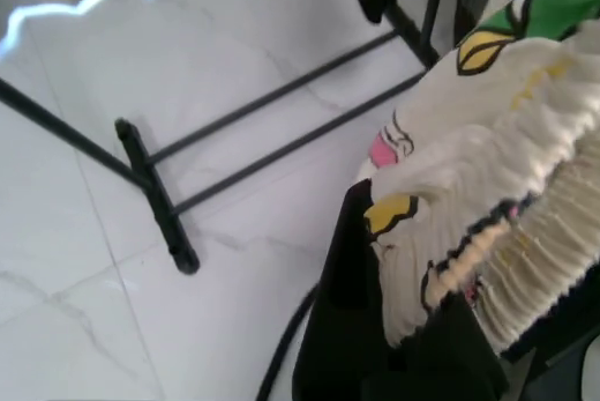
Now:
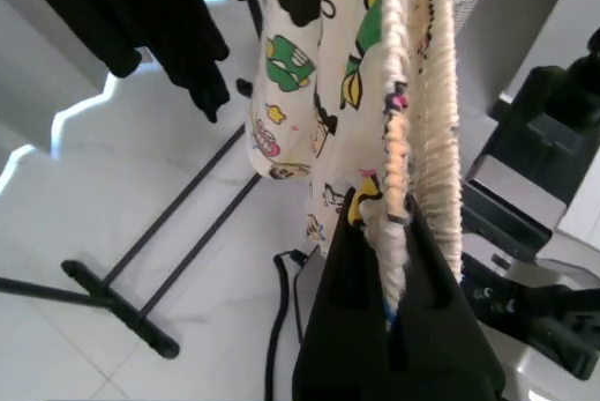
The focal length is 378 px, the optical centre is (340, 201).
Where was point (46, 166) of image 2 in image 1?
[141, 13]
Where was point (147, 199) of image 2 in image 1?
[228, 88]
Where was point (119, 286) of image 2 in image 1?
[164, 170]
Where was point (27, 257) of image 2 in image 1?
[87, 101]
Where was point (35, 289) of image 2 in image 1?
[63, 130]
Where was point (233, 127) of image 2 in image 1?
[353, 44]
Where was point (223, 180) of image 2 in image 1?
[319, 100]
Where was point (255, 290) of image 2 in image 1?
[306, 239]
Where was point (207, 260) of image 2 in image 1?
[266, 182]
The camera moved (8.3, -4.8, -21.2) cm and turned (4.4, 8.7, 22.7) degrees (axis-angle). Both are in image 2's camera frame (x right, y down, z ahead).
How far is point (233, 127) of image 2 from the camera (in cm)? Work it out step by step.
Match in image 1: (353, 44)
Lens distortion: small
Corrected for the turn = (353, 44) rotated by (-4.4, -8.7, -22.7) degrees = (242, 92)
Parallax in y = 92 − 127 = -35 px
Pixels from centre = 92 − 201 = -109 px
Depth = (focal length × move down − pixels from centre × move ahead) ÷ parallax = (378 × (-4.8) − (-109) × (-21.2)) ÷ (-35) = (-1814.4 − 2310.8) ÷ (-35) = -4125.2 ÷ (-35) = 117.9 cm
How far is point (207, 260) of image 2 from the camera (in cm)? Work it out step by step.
Match in image 1: (266, 182)
Lens distortion: small
Corrected for the turn = (266, 182) rotated by (-4.4, -8.7, -22.7) degrees = (209, 253)
Parallax in y = 253 − 260 = -7 px, too small to triangulate
Estimated depth ≈ 99.4 cm
